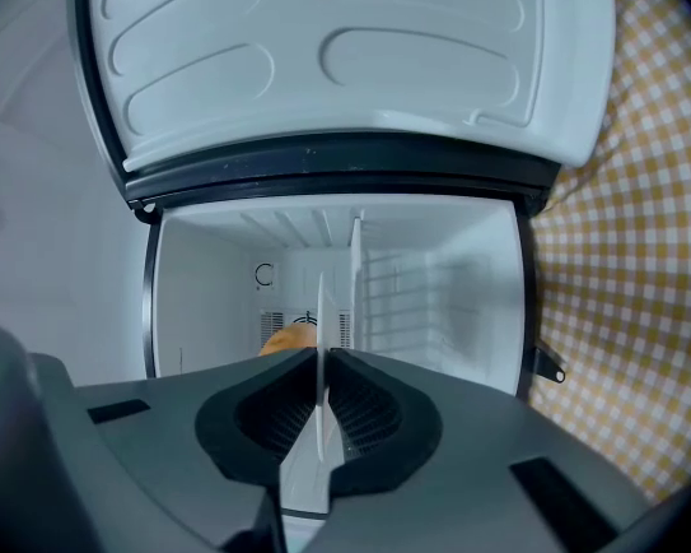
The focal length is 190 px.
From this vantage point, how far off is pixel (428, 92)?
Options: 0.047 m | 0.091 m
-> 0.091 m
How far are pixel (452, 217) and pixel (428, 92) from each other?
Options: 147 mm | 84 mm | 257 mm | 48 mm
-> 147 mm
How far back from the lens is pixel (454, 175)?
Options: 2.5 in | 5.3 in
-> 5.3 in
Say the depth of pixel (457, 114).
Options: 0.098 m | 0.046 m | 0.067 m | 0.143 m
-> 0.098 m
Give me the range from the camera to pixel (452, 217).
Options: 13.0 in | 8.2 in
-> 8.2 in
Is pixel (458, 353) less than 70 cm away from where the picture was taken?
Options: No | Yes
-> Yes
